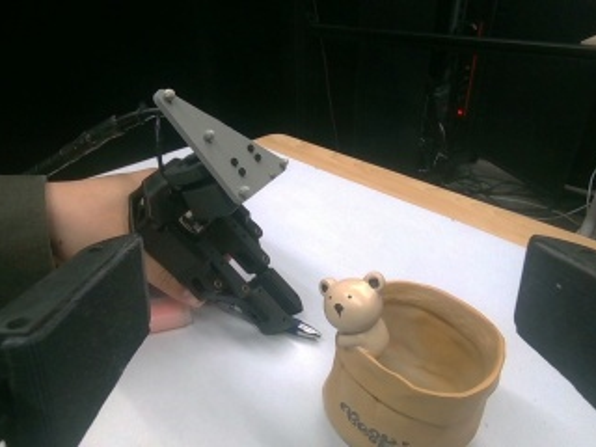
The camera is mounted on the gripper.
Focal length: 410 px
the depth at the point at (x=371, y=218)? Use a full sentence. The distance from the camera to the point at (x=371, y=218) is 441 mm.
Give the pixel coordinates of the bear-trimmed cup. (x=414, y=371)
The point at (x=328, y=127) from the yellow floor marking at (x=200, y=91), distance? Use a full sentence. I can't find the yellow floor marking in this picture.
